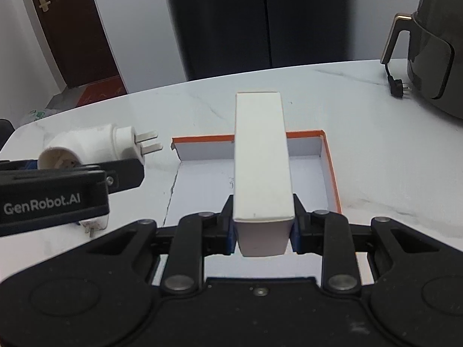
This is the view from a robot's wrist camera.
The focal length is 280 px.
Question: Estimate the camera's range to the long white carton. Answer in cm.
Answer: Approx. 11.3 cm.

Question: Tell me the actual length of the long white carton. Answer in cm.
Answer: Approx. 7.9 cm.

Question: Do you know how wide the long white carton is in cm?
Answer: Approx. 2.2 cm.

